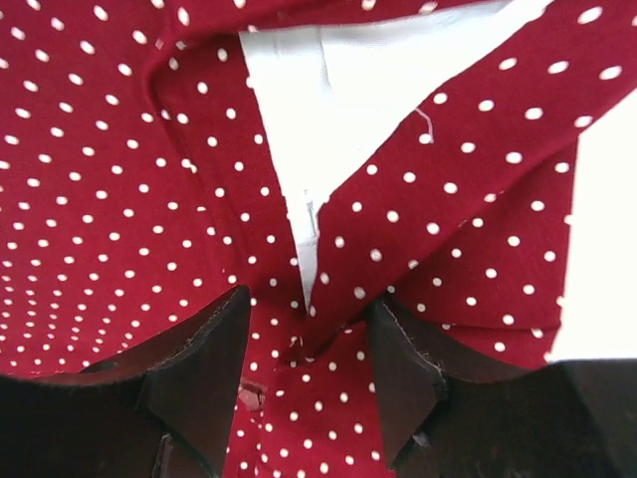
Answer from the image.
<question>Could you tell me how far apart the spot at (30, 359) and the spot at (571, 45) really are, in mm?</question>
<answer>267</answer>
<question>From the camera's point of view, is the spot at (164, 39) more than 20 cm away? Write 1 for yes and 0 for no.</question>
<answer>0</answer>
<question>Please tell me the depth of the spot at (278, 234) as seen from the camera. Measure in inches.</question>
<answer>5.7</answer>
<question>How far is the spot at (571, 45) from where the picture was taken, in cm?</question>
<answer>9.9</answer>
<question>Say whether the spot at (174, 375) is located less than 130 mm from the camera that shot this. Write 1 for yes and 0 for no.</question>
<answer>1</answer>
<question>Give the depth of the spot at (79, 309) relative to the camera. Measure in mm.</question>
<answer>182</answer>
